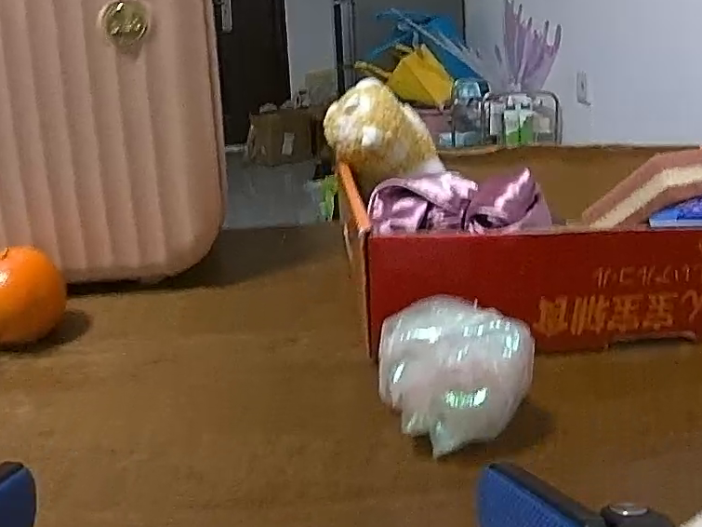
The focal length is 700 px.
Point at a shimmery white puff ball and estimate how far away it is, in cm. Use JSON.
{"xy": [454, 373], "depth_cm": 25.2}
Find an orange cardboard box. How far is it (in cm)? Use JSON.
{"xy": [616, 290], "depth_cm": 32.4}
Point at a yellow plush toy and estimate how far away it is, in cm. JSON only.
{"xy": [375, 127], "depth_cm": 42.5}
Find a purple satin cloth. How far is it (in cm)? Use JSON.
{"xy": [458, 201], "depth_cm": 37.8}
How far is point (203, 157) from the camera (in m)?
0.433
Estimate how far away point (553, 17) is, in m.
1.825
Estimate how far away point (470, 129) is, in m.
2.078
